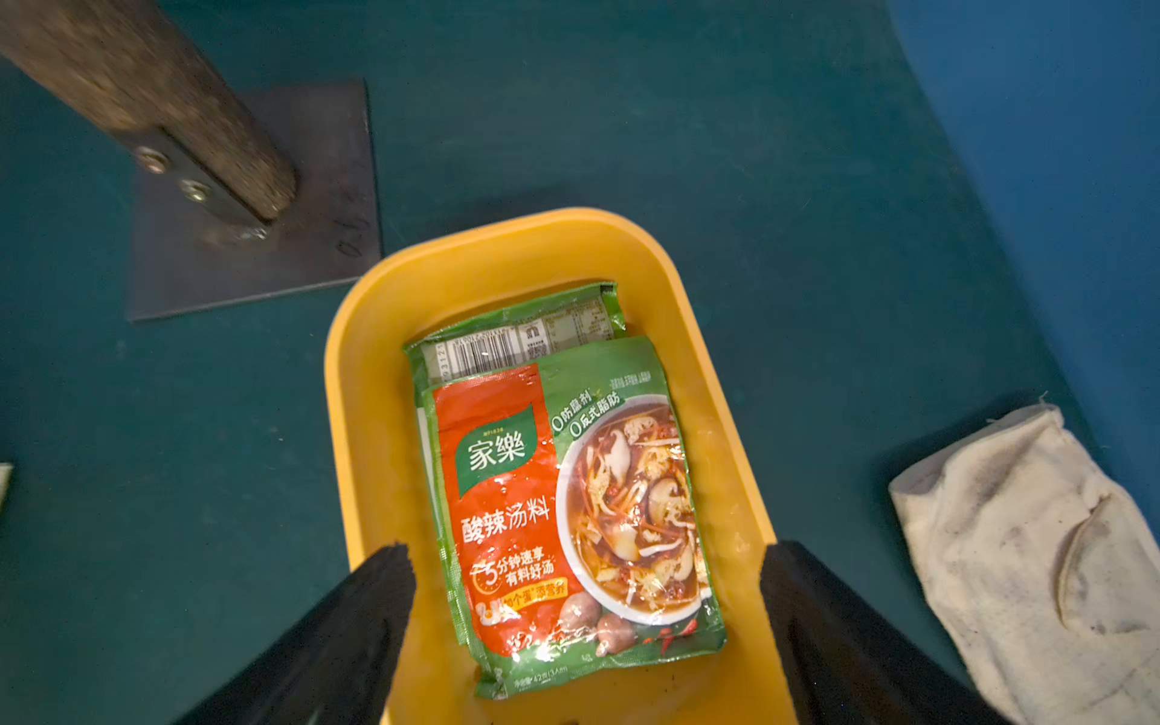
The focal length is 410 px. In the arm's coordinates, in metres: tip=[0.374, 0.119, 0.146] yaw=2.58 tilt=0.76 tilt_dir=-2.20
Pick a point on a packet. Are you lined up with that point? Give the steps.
Packet: at (570, 542)
Where the gripper would land if lowered straight down: (568, 522)
Gap right in the image ≈ 0.001 m
Gap up in the image ≈ -0.008 m
Image right, in the arm's axes = (cos(yaw), sin(yaw)) = (cos(2.58), sin(2.58)) = (-0.846, 0.533)
Image up, in the arm's axes = (-sin(yaw), cos(yaw)) = (-0.533, -0.846)
Move = gap right * image right + gap up * image up = 0.001 * (-0.846, 0.533) + (-0.008) * (-0.533, -0.846) = (0.003, 0.007) m
Goal = tip + move = (0.374, 0.119) + (0.003, 0.007) = (0.377, 0.126) m
Length of the move = sqrt(0.003^2 + 0.007^2) = 0.008 m
Lined up (within 0.02 m)? 0.008 < 0.02, so yes
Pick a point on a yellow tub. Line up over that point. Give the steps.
Yellow tub: at (449, 278)
Where the gripper would land if lowered straight down: (568, 522)
Gap right in the image ≈ -0.061 m
Gap up in the image ≈ 0.109 m
Image right, in the arm's axes = (cos(yaw), sin(yaw)) = (cos(2.58), sin(2.58)) = (-0.846, 0.533)
Image up, in the arm's axes = (-sin(yaw), cos(yaw)) = (-0.533, -0.846)
Move = gap right * image right + gap up * image up = -0.061 * (-0.846, 0.533) + 0.109 * (-0.533, -0.846) = (-0.006, -0.125) m
Goal = tip + move = (0.374, 0.119) + (-0.006, -0.125) = (0.368, -0.006) m
Length of the move = sqrt((-0.006)^2 + (-0.125)^2) = 0.125 m
Lined up to begin with (within 0.02 m)? 0.125 >= 0.02, so no
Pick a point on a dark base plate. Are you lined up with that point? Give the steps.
Dark base plate: at (195, 267)
Where the gripper would land if lowered straight down: (568, 522)
Gap right in the image ≈ -0.228 m
Gap up in the image ≈ 0.131 m
Image right, in the arm's axes = (cos(yaw), sin(yaw)) = (cos(2.58), sin(2.58)) = (-0.846, 0.533)
Image up, in the arm's axes = (-sin(yaw), cos(yaw)) = (-0.533, -0.846)
Move = gap right * image right + gap up * image up = -0.228 * (-0.846, 0.533) + 0.131 * (-0.533, -0.846) = (0.123, -0.232) m
Goal = tip + move = (0.374, 0.119) + (0.123, -0.232) = (0.497, -0.113) m
Length of the move = sqrt(0.123^2 + (-0.232)^2) = 0.263 m
Lined up (within 0.02 m)? 0.263 >= 0.02, so no
